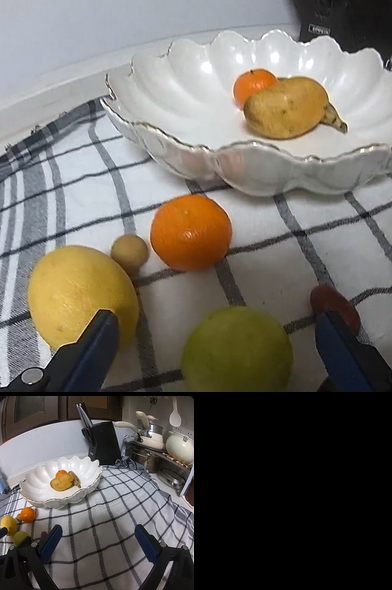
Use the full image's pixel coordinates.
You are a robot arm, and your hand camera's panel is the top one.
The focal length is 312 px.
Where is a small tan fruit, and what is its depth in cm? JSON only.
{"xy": [129, 250], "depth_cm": 17.7}
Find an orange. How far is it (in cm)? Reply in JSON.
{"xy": [191, 232], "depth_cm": 16.5}
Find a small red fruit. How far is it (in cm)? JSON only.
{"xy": [332, 301], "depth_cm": 14.7}
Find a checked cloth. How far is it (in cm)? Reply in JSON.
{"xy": [372, 253], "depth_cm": 18.3}
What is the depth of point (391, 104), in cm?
25.1
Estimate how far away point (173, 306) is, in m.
0.168
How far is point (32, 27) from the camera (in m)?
0.278
